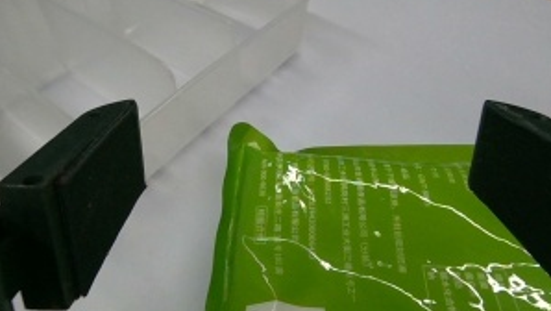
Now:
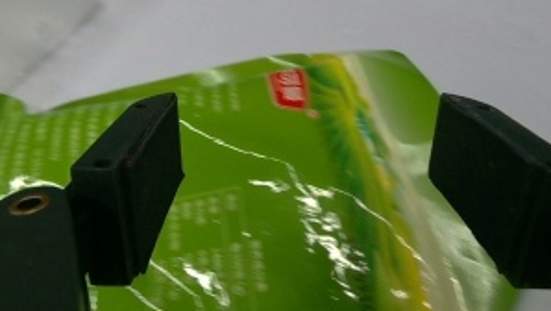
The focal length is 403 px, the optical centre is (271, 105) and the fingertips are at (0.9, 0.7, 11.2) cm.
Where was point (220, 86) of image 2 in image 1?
[461, 166]
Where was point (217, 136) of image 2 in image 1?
[469, 215]
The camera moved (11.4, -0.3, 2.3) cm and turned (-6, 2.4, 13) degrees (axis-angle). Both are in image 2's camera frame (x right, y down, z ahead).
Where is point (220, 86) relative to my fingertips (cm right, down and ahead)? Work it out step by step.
Match in image 1: (461, 166)
Lens distortion: small
Without the rotation = (461, 166) rotated by (6, -2.4, -13) degrees = (444, 82)
Disparity in x = 444 - 220 = 224 px
Pixels from centre = 444 - 271 = 173 px
Depth = (focal length * move right - pixels from centre * move ahead) / disparity = (403 * 11.4 - 173 * 2.3) / 224 = (4594.2 - 397.9) / 224 = 4196.3 / 224 = 18.7 cm
Right of the camera = (x - centre x) * depth / focal length = (220 - 271) * 18.7 / 403 = -2.4 cm
Down from the camera = (y - centre y) * depth / focal length = (86 - 105) * 18.7 / 403 = -0.9 cm
Offset = (right, down, depth) - fingertips = (-2.4, -0.9, 18.7) - (0.9, 0.7, 11.2) = (-3.3, -1.6, 7.5) cm
Is that point where the fingertips would close? no
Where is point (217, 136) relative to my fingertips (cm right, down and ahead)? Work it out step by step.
Match in image 1: (469, 215)
Lens distortion: small
Without the rotation = (469, 215) rotated by (6, -2.4, -13) degrees = (460, 126)
Disparity in x = 460 - 217 = 243 px
Pixels from centre = 460 - 271 = 189 px
Depth = (focal length * move right - pixels from centre * move ahead) / disparity = (403 * 11.4 - 189 * 2.3) / 243 = (4594.2 - 434.7) / 243 = 4159.5 / 243 = 17.1 cm
Right of the camera = (x - centre x) * depth / focal length = (217 - 271) * 17.1 / 403 = -2.3 cm
Down from the camera = (y - centre y) * depth / focal length = (136 - 105) * 17.1 / 403 = 1.3 cm
Offset = (right, down, depth) - fingertips = (-2.3, 1.3, 17.1) - (0.9, 0.7, 11.2) = (-3.2, 0.6, 5.9) cm
Is that point where the fingertips would close? no
